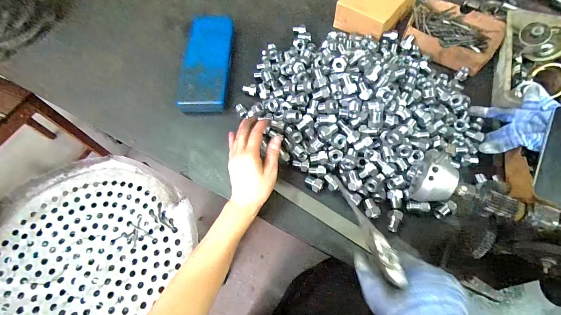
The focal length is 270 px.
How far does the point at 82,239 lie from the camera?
18.59 inches

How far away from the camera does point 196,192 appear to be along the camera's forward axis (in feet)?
1.487

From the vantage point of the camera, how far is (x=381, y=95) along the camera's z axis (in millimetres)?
431

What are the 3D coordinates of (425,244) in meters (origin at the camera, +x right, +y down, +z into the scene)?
(0.216, 0.129, 0.407)

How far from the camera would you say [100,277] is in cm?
44.5

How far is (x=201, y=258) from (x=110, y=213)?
0.854ft

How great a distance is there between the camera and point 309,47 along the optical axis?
583mm

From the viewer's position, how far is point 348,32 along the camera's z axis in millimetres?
607

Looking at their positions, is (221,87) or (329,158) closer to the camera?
(329,158)

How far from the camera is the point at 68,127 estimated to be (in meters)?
0.888

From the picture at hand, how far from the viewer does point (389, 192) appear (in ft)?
1.401

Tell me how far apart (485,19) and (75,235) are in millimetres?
908

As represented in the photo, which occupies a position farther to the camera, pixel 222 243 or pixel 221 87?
pixel 221 87

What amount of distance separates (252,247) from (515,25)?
918 millimetres

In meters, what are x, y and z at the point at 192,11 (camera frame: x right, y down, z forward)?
(-0.216, -0.359, 0.667)

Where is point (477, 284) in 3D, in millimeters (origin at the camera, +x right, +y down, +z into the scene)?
(268, 173, 373)

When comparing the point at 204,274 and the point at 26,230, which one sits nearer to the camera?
the point at 204,274

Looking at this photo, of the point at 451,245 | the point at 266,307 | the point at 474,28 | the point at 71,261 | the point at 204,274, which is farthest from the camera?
the point at 266,307

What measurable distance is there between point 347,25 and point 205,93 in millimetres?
356

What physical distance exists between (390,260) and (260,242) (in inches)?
30.35

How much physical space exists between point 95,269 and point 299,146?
404mm

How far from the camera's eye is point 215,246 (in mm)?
363

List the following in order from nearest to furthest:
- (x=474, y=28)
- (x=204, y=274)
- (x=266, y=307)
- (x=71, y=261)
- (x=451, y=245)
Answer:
1. (x=204, y=274)
2. (x=451, y=245)
3. (x=71, y=261)
4. (x=474, y=28)
5. (x=266, y=307)
